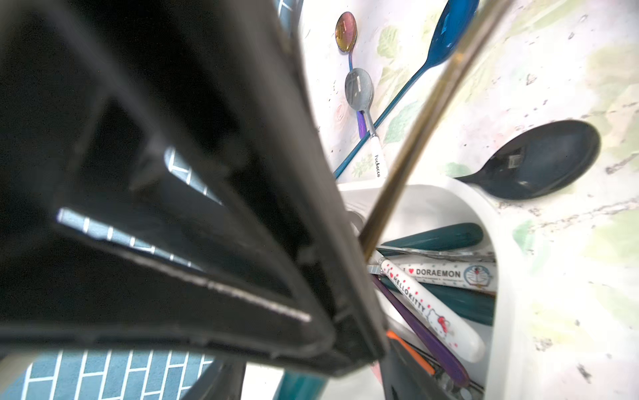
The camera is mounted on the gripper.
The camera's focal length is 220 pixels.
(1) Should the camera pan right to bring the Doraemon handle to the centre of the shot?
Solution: yes
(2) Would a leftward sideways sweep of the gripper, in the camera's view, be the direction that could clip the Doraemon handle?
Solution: no
